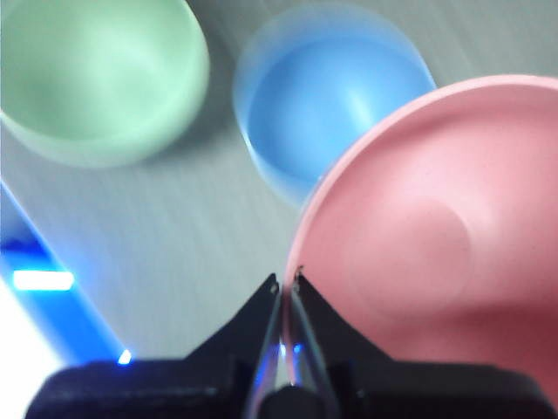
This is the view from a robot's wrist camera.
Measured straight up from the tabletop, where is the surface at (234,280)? 0 mm
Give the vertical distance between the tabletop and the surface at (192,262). 0 mm
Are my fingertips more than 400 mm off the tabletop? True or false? false
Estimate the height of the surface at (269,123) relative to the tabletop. 28 mm
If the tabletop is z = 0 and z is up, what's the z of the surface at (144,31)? 23 mm
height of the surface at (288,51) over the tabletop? 58 mm
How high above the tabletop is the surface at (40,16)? 50 mm
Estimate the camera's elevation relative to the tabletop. 349 mm
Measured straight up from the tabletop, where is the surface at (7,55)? 59 mm
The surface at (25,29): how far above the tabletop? 54 mm
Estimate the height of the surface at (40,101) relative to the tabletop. 37 mm
